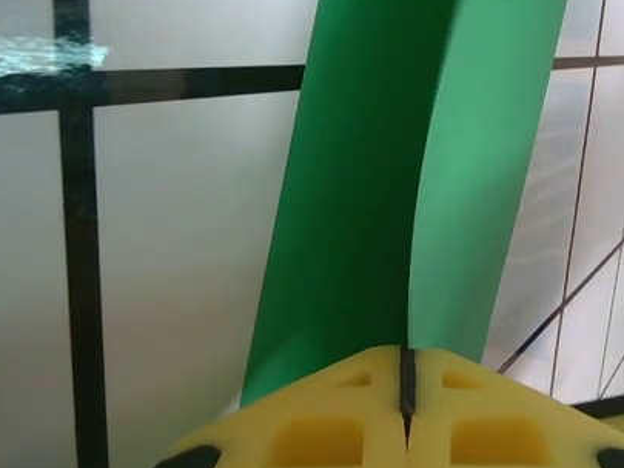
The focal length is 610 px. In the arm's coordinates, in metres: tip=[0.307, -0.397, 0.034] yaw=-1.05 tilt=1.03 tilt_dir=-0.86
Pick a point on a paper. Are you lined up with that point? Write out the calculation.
Paper: pixel (373, 93)
Where the gripper would land, going straight down: (297, 336)
Error right in the picture ≈ 0.019 m
Error up in the picture ≈ 0.039 m
Picture right, in the arm's axes = (cos(yaw), sin(yaw)) = (cos(-1.05), sin(-1.05)) = (0.498, -0.867)
Picture up, in the arm's axes = (-sin(yaw), cos(yaw)) = (0.867, 0.498)
Move = error right × picture right + error up × picture up = 0.019 × (0.498, -0.867) + 0.039 × (0.867, 0.498) = (0.043, 0.003) m
Goal = tip + move = (0.307, -0.397) + (0.043, 0.003) = (0.350, -0.394) m
Length of the move = √(0.043² + 0.003²) = 0.043 m
Lined up (within 0.02 m)? 0.043 ≥ 0.02, so no
